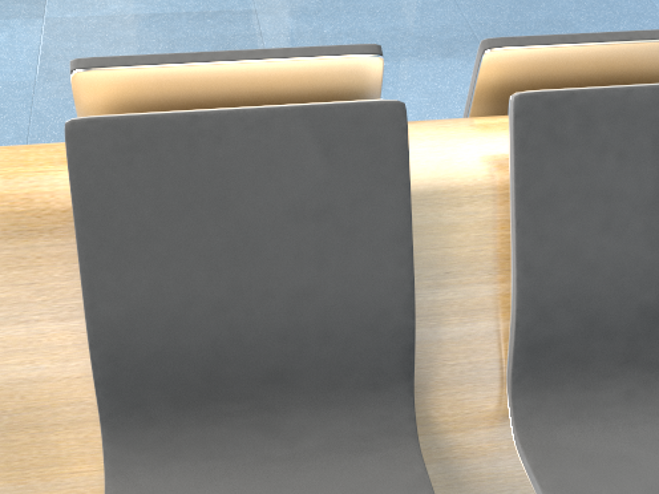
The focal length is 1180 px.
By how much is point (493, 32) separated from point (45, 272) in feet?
8.80

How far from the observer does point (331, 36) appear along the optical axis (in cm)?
412

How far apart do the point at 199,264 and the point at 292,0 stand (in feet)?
9.16

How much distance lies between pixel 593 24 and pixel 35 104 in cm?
195

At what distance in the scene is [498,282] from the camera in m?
1.89

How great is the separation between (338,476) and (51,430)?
45 centimetres

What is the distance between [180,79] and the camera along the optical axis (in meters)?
1.88

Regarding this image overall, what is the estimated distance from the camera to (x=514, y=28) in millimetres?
4187

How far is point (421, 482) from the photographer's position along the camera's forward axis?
5.87ft

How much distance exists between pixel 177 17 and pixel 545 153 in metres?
2.69

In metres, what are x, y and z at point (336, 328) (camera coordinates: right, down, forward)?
(0.01, 0.13, 1.80)

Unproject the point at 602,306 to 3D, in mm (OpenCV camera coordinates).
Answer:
(435, 94, 1850)

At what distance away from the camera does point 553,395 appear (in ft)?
6.26

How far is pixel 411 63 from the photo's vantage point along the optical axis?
3.94 m

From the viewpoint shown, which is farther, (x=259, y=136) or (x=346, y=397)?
(x=346, y=397)

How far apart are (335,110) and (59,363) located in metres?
0.57

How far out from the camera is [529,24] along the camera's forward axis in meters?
4.22

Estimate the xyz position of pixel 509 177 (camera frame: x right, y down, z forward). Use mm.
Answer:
(278, -108, 1813)

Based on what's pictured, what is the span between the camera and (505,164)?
1859mm

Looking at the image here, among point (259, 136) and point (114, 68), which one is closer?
point (259, 136)

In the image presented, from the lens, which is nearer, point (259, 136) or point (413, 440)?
point (259, 136)
